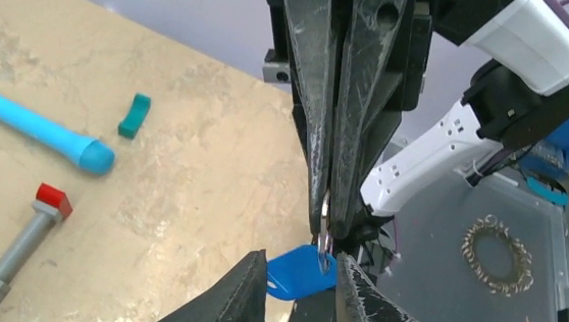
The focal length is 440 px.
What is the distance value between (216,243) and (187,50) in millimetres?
406

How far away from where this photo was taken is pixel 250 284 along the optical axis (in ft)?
0.369

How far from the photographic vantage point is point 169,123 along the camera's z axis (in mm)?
780

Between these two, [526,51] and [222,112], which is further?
[222,112]

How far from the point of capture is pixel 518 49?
366 millimetres

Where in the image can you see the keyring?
(323, 237)

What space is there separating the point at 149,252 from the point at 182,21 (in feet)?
1.515

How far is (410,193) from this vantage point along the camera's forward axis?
23.25 inches

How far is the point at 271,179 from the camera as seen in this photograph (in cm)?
77.9

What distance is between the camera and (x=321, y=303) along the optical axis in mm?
671

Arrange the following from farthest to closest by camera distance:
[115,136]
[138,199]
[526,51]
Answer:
1. [115,136]
2. [138,199]
3. [526,51]

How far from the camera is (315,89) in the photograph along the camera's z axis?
0.161 m

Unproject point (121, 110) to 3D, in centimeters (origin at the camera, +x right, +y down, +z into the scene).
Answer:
(-27.1, -8.4, 76.7)

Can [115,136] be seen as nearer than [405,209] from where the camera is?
Yes

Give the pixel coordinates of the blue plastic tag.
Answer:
[294, 275]

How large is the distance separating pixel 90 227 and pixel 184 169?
0.550 ft

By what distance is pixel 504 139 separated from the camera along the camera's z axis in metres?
0.473

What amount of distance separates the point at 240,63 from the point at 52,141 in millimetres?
386

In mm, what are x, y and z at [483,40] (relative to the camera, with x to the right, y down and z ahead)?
(162, -98, 347)
